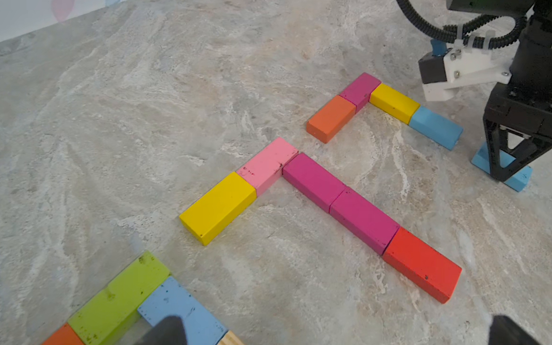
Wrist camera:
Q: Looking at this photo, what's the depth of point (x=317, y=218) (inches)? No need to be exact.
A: 12
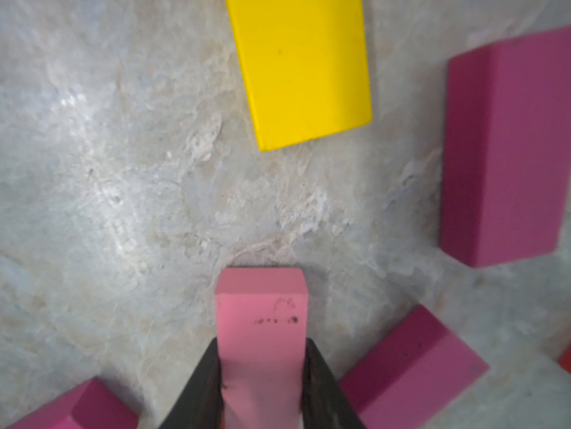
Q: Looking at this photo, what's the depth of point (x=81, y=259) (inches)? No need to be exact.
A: 3
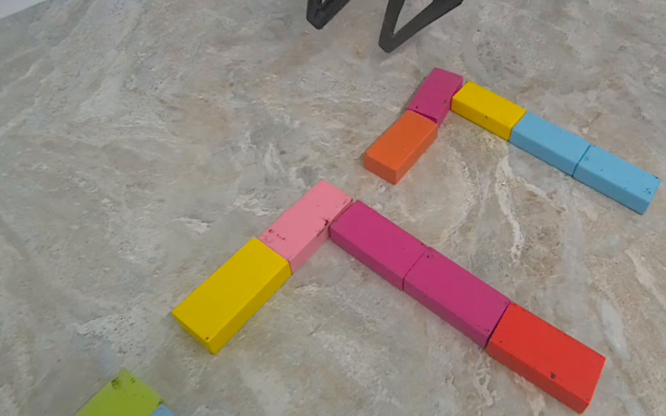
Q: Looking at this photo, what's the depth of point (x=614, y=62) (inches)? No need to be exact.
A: 17
